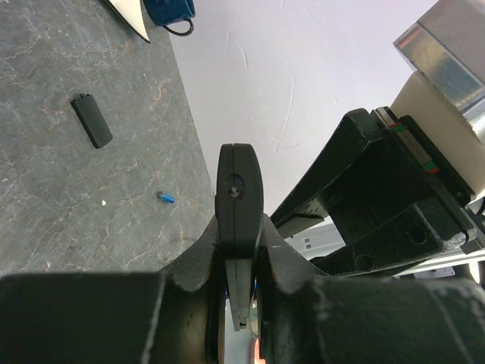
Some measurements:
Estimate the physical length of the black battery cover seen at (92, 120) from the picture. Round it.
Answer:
roughly 6 centimeters
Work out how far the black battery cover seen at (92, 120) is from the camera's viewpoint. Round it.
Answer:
roughly 33 centimeters
